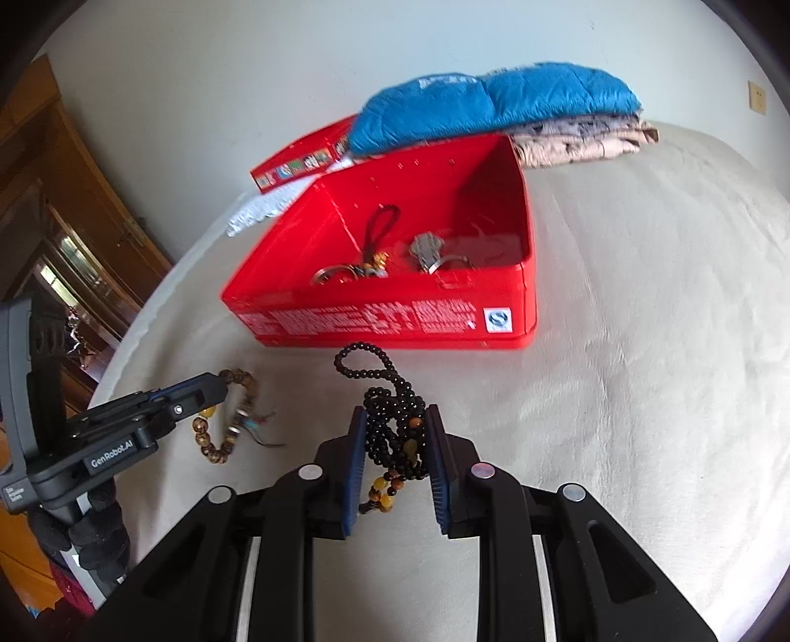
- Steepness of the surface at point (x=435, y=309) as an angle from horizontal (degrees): 88 degrees
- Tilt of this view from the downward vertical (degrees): 45 degrees
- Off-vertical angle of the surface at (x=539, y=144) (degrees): 71 degrees
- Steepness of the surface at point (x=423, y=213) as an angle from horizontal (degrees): 1 degree
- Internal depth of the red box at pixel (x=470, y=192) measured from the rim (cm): 6.4 cm
